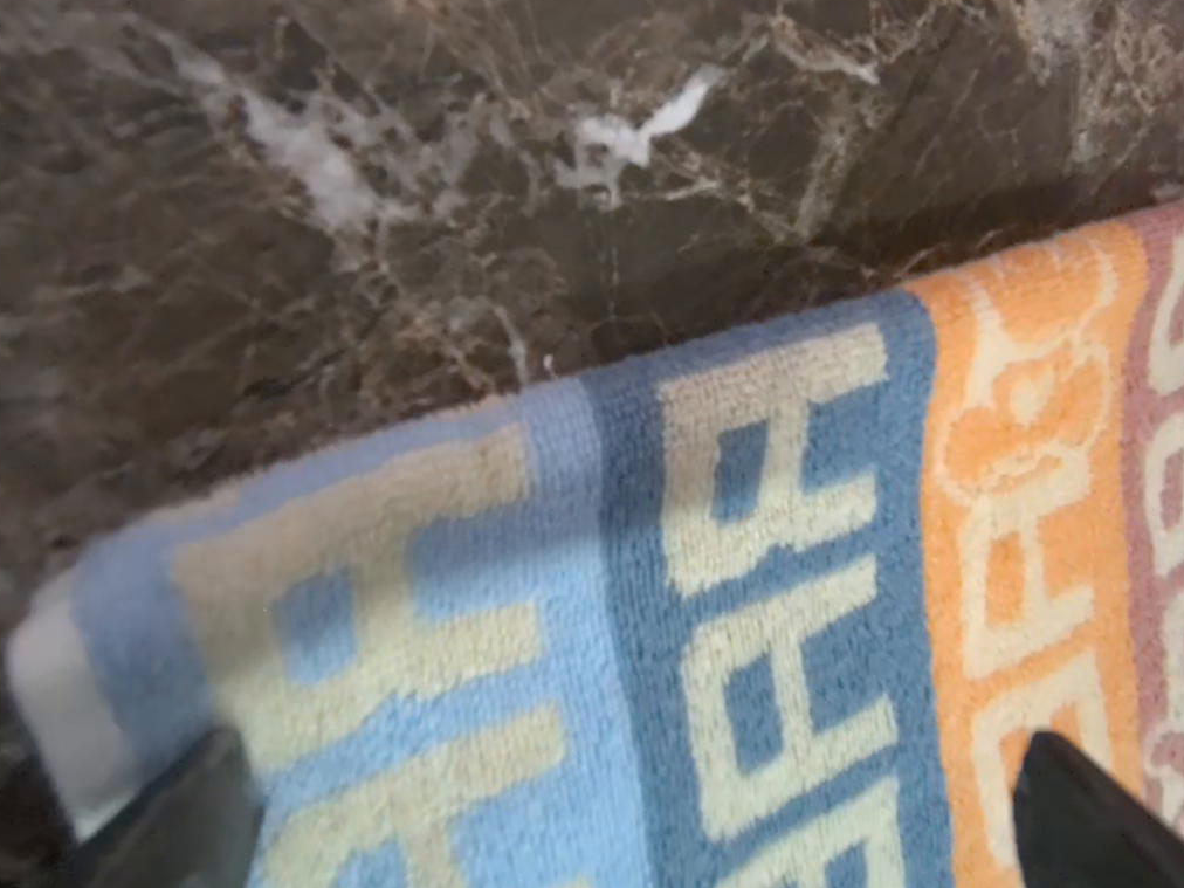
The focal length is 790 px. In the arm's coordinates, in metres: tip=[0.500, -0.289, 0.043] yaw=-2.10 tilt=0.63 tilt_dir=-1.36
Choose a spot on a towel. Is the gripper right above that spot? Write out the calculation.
Towel: at (637, 653)
Where the gripper would land: (551, 703)
Error right in the picture ≈ 0.014 m
Error up in the picture ≈ 0.004 m
Picture right, in the arm's axes = (cos(yaw), sin(yaw)) = (cos(-2.10), sin(-2.10)) = (-0.505, -0.863)
Picture up, in the arm's axes = (-sin(yaw), cos(yaw)) = (0.863, -0.505)
Move = error right × picture right + error up × picture up = 0.014 × (-0.505, -0.863) + 0.004 × (0.863, -0.505) = (-0.004, -0.014) m
Target = tip + move = (0.500, -0.289) + (-0.004, -0.014) = (0.496, -0.303) m
Length of the move = √((-0.004)² + (-0.014)²) = 0.015 m
Lined up (within 0.02 m)? 0.015 < 0.02, so yes
